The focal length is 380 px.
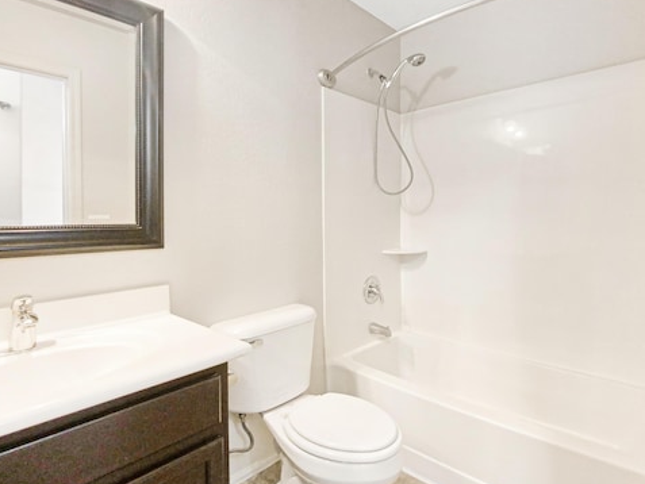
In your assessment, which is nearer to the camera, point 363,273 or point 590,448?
point 590,448

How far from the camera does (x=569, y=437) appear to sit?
4.27 ft

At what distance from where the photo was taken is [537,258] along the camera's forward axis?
1937 millimetres

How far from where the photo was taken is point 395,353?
2.33 meters

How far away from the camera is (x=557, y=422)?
1741 mm

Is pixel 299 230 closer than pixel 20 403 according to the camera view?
No

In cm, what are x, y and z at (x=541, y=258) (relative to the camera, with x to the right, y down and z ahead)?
(115, 9, 192)

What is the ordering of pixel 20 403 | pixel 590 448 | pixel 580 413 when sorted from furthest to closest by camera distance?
1. pixel 580 413
2. pixel 590 448
3. pixel 20 403

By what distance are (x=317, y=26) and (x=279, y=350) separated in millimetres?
1560

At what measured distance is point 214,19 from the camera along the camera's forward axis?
5.16 feet

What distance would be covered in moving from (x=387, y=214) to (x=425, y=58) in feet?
3.02

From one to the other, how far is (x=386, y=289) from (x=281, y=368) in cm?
103

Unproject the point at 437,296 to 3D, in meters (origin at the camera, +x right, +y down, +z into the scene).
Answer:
(0.73, 0.35, 2.36)

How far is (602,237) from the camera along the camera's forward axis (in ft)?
5.69

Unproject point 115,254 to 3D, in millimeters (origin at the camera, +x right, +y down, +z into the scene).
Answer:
(-678, 47, 1332)

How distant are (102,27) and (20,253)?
74 cm

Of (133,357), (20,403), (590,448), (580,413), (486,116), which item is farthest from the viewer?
(486,116)

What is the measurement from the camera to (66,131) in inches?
49.9

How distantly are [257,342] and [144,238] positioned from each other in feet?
1.82

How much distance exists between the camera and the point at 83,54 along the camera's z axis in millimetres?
1286

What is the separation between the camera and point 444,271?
2.32 metres

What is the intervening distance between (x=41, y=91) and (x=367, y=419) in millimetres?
1490

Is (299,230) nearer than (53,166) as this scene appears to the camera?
No
